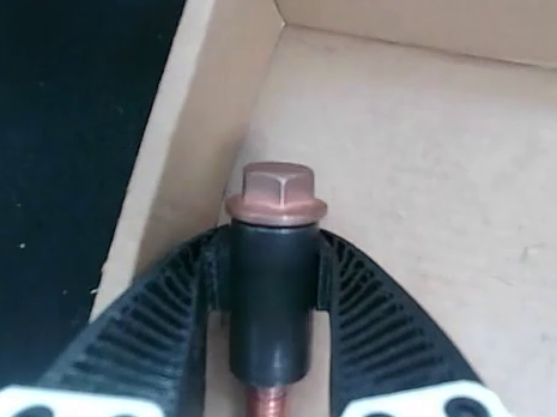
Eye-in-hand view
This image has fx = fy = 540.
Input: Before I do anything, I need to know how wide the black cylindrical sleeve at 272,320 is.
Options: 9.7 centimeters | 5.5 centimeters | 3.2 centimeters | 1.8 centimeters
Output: 1.8 centimeters
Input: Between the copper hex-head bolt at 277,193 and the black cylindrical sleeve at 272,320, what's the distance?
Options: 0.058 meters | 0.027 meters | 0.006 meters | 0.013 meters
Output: 0.027 meters
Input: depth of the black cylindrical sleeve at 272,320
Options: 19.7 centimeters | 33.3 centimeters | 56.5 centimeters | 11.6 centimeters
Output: 11.6 centimeters
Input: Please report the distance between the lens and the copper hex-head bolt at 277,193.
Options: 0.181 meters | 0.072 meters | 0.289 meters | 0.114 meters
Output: 0.114 meters
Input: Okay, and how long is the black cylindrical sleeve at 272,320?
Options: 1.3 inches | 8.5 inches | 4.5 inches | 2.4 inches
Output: 1.3 inches
